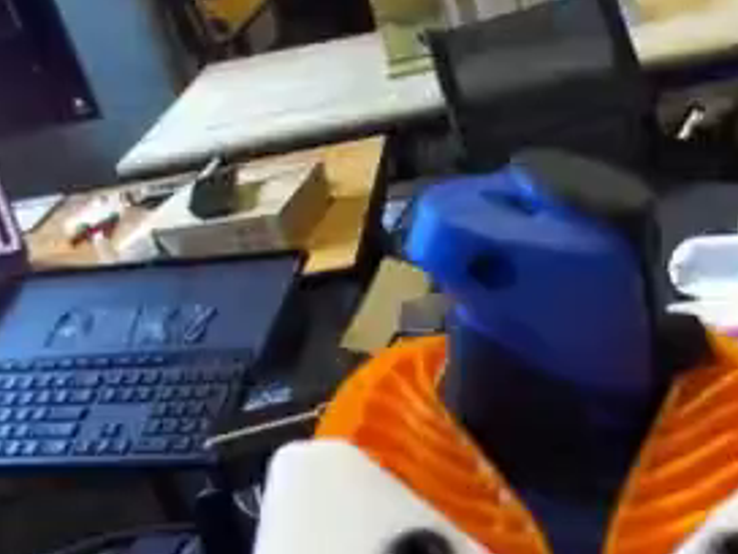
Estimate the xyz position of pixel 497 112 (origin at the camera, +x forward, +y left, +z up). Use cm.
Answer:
(199.7, -26.0, 33.3)

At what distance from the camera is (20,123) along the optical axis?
180.4cm

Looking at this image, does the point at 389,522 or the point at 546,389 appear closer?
the point at 389,522

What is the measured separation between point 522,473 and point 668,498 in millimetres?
29

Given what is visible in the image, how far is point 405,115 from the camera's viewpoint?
81.56 inches

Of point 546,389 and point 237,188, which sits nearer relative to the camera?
point 546,389

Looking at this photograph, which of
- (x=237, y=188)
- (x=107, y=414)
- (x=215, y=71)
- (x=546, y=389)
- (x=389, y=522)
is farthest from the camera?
(x=215, y=71)

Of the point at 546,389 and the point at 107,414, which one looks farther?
the point at 107,414

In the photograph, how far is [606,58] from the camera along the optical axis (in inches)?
78.48

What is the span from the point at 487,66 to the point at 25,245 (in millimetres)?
911

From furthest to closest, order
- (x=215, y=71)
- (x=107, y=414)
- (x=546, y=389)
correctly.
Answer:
(x=215, y=71) > (x=107, y=414) > (x=546, y=389)

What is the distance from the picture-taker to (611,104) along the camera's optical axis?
200.5 centimetres

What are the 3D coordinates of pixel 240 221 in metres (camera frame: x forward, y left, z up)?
(1.470, 0.176, 0.079)

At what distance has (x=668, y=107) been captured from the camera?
9.647 feet

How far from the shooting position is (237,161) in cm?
213.3

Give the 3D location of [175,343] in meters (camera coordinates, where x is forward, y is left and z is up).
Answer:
(1.032, 0.185, -0.065)

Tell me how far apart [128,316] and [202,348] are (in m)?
0.12

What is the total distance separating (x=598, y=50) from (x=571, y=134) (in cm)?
18.2

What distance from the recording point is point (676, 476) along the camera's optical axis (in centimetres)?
13.4

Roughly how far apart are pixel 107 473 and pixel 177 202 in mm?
753

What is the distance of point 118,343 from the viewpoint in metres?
1.06

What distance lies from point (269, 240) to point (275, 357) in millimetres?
462

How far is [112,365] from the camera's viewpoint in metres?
1.03
